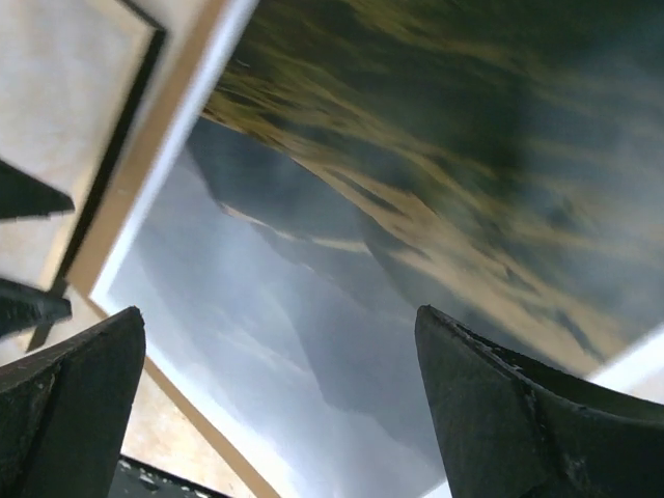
Q: What's the straight distance from the spot at pixel x=319, y=386 over to the spot at pixel x=653, y=311? I need it in cm. Format: JSON
A: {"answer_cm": 19.2}
Q: What's the depth of the spot at pixel x=226, y=210 in this frame? I need it in cm. Format: JSON
A: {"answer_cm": 30.3}
Q: What's the as-the-crow-flies distance from the spot at pixel x=600, y=109 to the spot at pixel x=417, y=141? I need it in cm. Format: JSON
A: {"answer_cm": 8.3}
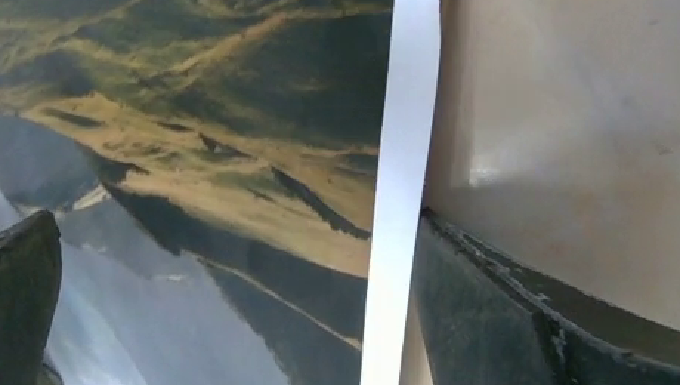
Q: What's the straight distance from the spot at pixel x=300, y=203 over to the spot at pixel x=552, y=339? I need it in cm. Format: JSON
A: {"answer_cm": 9.8}
Q: What's the depth of the spot at pixel x=596, y=119 in this frame? I need it in cm. Format: JSON
A: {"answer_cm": 12.1}
Q: What's the as-the-crow-flies distance from the spot at pixel x=615, y=211 to the spot at pixel x=153, y=191? I need it in cm. Format: JSON
A: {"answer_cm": 15.3}
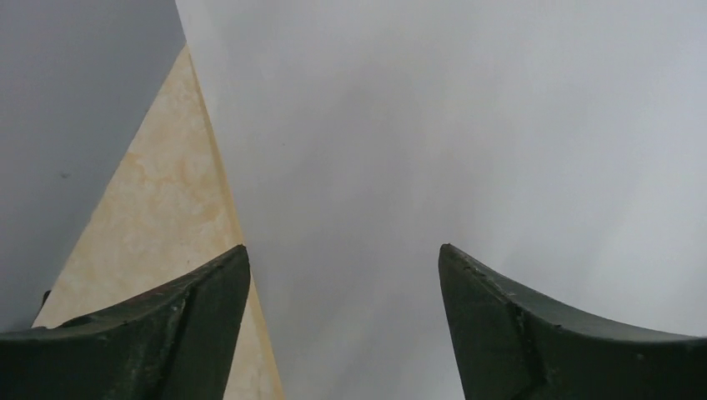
Q: What's the straight distance from the spot at pixel x=110, y=341 over to the spot at pixel x=72, y=166? I need it in cm. Format: JSON
A: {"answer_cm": 37.6}
Q: What's the depth of the spot at pixel x=73, y=62 in this frame? I need it in cm. Format: JSON
A: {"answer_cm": 30.9}
Q: What's the as-the-crow-flies distance from the spot at pixel x=1, y=259 to the spot at pixel x=73, y=62? I need it in cm. Format: JSON
A: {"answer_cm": 20.2}
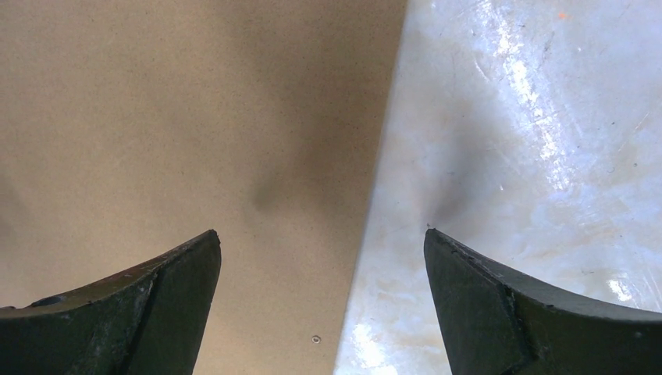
Q: What's the straight distance from the spot at pixel x=294, y=128 over to the spot at pixel x=621, y=271? I need it in cm. Format: JSON
A: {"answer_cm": 15.0}
Q: What's the depth of the spot at pixel x=393, y=133 in this frame? I need it in cm. Format: JSON
A: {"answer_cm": 14.0}
Q: What's the as-the-crow-flies distance from the spot at pixel x=65, y=55 to the spot at pixel x=5, y=207? I need it in cm. Format: JSON
A: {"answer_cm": 12.1}
